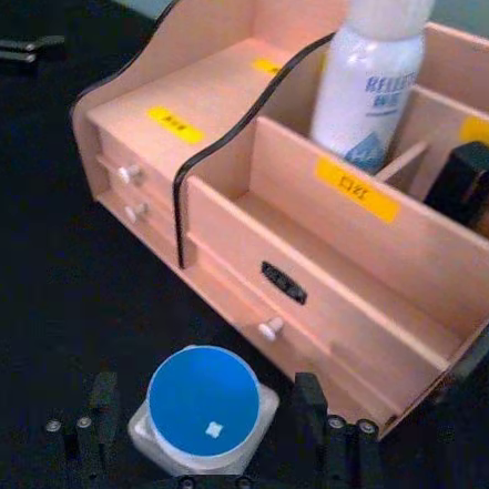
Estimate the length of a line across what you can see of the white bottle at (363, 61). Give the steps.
Actual span: about 4.3 cm
Endpoints: (329, 49), (415, 81)
Span in the image = sqrt((415 - 329)^2 + (81 - 49)^2) = 92 px
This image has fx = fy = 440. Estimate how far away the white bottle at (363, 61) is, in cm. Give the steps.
Depth = focal length * actual span / span in the image = 440 * 4.3 / 92 = 20.6 cm
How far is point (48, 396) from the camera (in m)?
0.264
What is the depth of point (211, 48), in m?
0.355
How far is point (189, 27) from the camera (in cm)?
32.7
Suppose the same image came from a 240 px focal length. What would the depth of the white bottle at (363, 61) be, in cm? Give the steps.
Depth = focal length * actual span / span in the image = 240 * 4.3 / 92 = 11.2 cm
